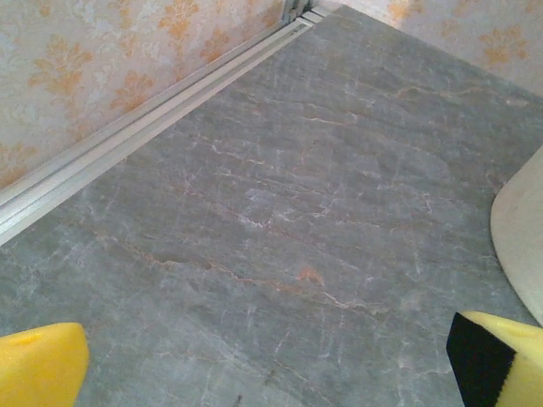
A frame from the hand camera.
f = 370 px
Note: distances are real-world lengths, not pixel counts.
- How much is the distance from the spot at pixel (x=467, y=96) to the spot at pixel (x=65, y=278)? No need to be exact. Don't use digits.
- Forty-seven centimetres.
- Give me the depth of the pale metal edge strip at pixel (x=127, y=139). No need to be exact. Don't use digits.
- Thirty-one centimetres.
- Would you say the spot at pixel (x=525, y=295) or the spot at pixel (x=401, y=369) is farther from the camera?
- The spot at pixel (x=525, y=295).
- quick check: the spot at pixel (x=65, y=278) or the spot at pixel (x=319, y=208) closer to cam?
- The spot at pixel (x=65, y=278).
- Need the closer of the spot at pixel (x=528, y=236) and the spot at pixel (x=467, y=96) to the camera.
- The spot at pixel (x=528, y=236).
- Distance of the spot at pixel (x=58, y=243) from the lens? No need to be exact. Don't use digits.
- Twenty-four centimetres.
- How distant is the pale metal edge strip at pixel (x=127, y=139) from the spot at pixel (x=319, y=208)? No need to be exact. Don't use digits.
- Seventeen centimetres.
